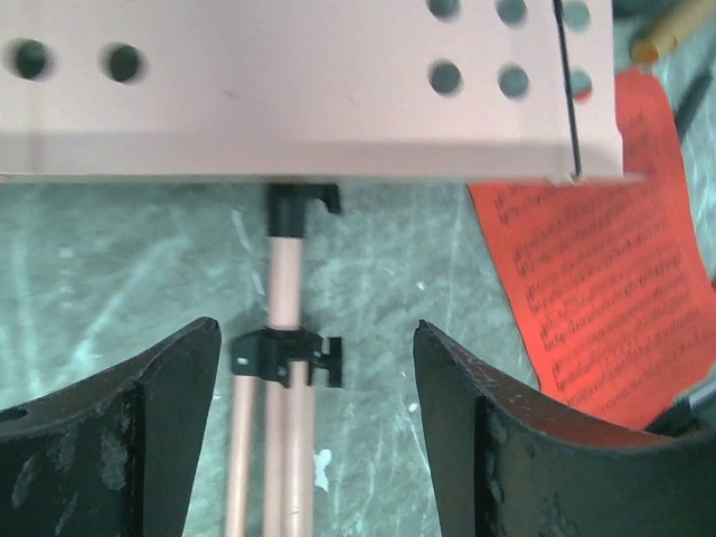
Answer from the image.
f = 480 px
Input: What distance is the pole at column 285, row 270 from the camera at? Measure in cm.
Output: 29.3 cm.
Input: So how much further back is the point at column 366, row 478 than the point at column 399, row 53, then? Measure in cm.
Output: 9.8 cm.
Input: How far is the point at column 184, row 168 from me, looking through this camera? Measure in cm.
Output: 24.1 cm.
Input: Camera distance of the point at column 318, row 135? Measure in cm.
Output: 25.7 cm.
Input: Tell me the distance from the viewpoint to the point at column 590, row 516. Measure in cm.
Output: 5.5 cm.
